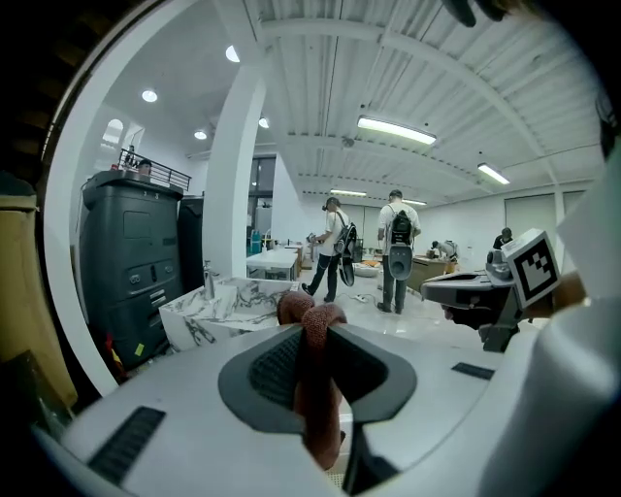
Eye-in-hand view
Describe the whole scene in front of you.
I'm looking through a wide, fisheye view into a bright white room with a ribbed ceiling and strip lights. A reddish-brown item is between my gripper's jaws, with a marble-patterned counter just beyond and a large dark cabinet-like container on the left. Further back, people wearing backpacks stand on a shiny pale floor near some tables.

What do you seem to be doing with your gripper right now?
I seem to be gripping a soft-looking reddish-brown item between my dark jaws.

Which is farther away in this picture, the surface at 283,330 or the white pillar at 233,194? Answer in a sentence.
The white pillar at 233,194 is further away.

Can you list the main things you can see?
I can see a reddish-brown item in my gripper, a marble-patterned counter, a large dark container, a white pillar, people with backpacks, tables, ceiling lights and a black-and-white square marker.

